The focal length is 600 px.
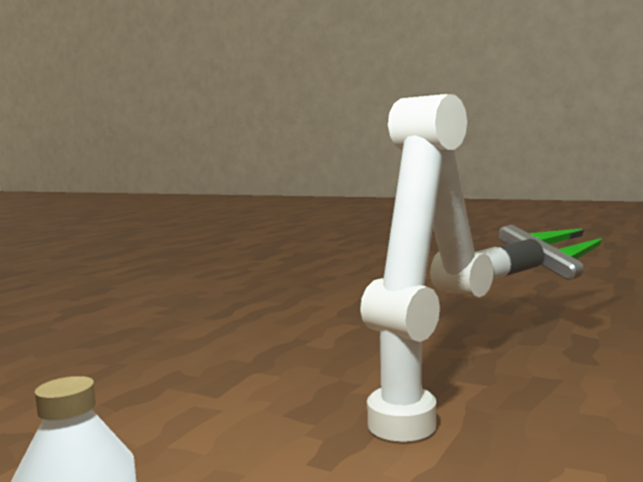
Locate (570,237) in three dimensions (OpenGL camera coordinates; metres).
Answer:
(0.384, 0.005, -0.913)

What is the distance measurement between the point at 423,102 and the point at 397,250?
0.490 feet

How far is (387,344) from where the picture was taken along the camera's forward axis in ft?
1.991

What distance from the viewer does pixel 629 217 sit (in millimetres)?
2182

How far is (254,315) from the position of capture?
42.82 inches

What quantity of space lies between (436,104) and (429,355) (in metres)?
0.398

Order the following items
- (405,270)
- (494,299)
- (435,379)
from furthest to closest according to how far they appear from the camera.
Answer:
(494,299), (435,379), (405,270)

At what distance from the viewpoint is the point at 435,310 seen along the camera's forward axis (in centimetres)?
60.8

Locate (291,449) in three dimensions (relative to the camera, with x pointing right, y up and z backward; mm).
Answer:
(-29, -208, -604)

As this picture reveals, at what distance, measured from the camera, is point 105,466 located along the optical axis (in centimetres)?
34.0

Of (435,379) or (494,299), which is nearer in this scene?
(435,379)

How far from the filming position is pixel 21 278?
1496 millimetres

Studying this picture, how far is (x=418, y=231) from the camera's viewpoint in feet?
1.957

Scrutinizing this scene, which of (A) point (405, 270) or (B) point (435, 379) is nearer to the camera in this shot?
(A) point (405, 270)

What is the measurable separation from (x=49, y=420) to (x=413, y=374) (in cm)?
36.5

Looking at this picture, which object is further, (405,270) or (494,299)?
(494,299)

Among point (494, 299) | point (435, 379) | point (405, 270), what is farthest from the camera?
point (494, 299)

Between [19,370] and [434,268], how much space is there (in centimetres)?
59.4

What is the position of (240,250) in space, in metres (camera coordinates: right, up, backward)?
(-0.236, -0.028, -1.779)

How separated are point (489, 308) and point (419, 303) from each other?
52.5 centimetres

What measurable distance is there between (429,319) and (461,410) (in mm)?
140

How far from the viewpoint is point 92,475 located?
333 millimetres

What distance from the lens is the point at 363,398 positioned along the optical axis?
0.717 metres
